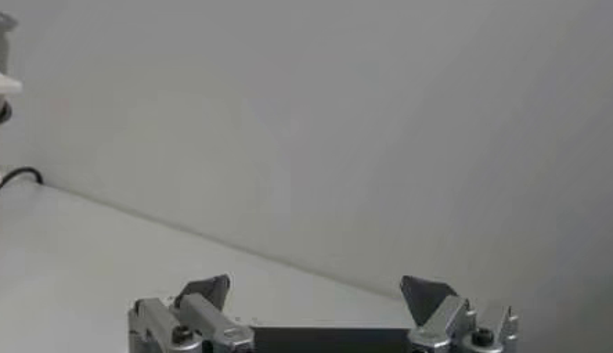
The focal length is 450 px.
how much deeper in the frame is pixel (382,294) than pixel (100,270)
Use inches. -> 4.3
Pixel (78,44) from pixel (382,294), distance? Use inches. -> 19.2
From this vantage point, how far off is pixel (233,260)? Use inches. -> 21.3
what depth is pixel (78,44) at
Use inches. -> 22.0
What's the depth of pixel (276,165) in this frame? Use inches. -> 21.4
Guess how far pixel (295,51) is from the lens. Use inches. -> 20.1
